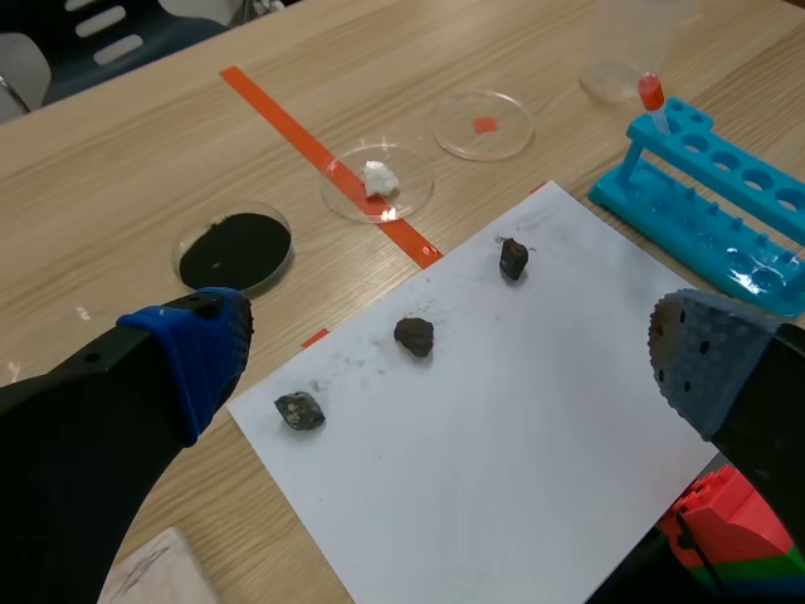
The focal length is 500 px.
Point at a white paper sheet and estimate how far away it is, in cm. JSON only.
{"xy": [493, 471], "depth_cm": 28.1}
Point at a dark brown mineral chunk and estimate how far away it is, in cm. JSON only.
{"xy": [411, 332], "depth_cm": 31.2}
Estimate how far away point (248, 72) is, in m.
0.492
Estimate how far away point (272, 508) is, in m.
0.272
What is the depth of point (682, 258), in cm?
35.1
